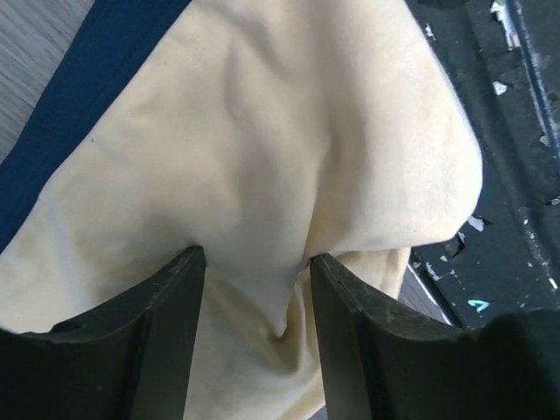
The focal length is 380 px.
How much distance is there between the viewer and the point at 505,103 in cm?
12.7

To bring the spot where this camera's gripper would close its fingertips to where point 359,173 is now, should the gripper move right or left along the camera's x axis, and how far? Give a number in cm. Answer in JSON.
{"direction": "right", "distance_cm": 3.5}

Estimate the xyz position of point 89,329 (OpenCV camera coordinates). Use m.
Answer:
(-0.035, 0.022, 0.067)

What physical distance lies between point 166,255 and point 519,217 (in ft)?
0.46

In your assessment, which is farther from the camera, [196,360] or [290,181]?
[196,360]

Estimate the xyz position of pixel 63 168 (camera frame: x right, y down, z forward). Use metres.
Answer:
(-0.069, -0.013, 0.116)

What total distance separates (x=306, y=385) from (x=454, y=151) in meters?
0.11

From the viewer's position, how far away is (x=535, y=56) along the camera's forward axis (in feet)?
0.39

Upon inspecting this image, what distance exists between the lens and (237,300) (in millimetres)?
145

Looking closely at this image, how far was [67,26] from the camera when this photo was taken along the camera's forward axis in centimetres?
9.9

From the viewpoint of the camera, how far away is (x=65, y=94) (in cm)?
10.8

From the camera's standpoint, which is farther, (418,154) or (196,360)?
(196,360)

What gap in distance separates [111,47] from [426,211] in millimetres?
108

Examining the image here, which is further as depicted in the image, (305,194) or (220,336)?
(220,336)

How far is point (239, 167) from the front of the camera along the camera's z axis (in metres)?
0.12

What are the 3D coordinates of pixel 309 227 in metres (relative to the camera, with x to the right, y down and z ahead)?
(0.010, 0.006, 0.133)

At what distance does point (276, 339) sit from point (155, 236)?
6.3cm

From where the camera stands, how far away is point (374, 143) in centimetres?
11.4

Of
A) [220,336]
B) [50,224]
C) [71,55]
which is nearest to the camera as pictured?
[71,55]

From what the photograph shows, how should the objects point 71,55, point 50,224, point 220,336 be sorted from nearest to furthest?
point 71,55 < point 50,224 < point 220,336

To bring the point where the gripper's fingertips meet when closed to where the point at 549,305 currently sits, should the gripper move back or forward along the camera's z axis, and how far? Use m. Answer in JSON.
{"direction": "forward", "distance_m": 0.045}

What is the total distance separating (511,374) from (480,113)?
111 millimetres

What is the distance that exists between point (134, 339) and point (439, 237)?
10.5 cm

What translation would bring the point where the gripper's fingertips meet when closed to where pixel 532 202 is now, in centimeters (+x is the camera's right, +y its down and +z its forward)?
(10.9, -2.2, 0.4)

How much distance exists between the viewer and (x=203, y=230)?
13.1 centimetres

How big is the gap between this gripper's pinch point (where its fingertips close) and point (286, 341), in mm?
36

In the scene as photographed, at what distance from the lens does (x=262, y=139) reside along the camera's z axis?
118 millimetres
